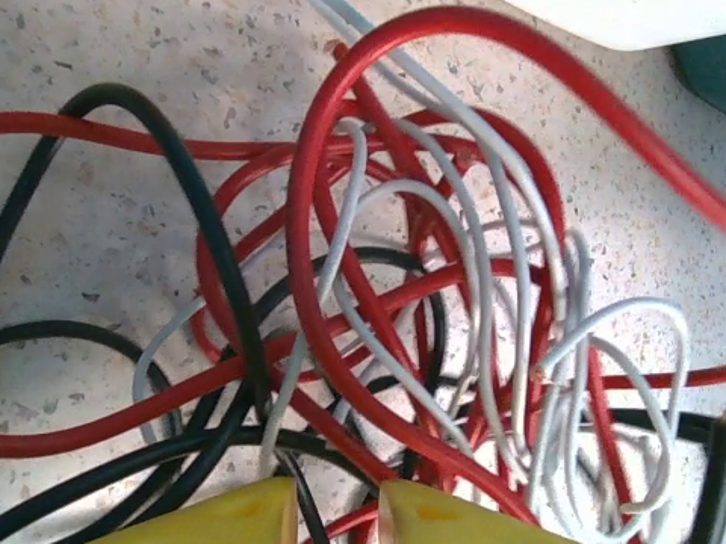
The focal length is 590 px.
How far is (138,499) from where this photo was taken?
0.347 ft

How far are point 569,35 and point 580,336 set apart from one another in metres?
0.144

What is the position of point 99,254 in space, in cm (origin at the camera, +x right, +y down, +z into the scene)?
(-5.2, -0.3, 11.3)

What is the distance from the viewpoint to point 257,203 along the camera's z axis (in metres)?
0.134

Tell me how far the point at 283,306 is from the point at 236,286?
2.04 inches

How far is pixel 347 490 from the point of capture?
0.152 metres

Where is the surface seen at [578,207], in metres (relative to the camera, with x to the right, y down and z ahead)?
(0.077, -0.023, 0.215)

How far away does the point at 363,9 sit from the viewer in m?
0.152

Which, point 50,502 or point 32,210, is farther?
point 32,210

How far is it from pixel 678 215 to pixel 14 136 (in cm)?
25.6

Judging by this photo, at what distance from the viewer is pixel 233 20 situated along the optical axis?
0.425 ft

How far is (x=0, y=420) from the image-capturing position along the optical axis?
10.2 centimetres

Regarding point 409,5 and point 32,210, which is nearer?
point 32,210

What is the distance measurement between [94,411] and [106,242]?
0.034 m

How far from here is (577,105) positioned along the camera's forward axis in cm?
21.2

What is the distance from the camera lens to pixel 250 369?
8.8cm

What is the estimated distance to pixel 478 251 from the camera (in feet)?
0.327

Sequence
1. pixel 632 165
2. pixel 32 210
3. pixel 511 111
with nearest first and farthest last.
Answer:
pixel 32 210 < pixel 511 111 < pixel 632 165

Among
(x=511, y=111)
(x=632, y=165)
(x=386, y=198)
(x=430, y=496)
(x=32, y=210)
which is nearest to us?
(x=430, y=496)

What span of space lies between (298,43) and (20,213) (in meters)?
0.074

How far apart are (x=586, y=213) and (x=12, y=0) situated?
0.609 ft

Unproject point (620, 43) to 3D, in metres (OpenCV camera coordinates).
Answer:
(0.082, -0.073, 0.195)

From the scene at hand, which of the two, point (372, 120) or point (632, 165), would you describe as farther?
point (632, 165)
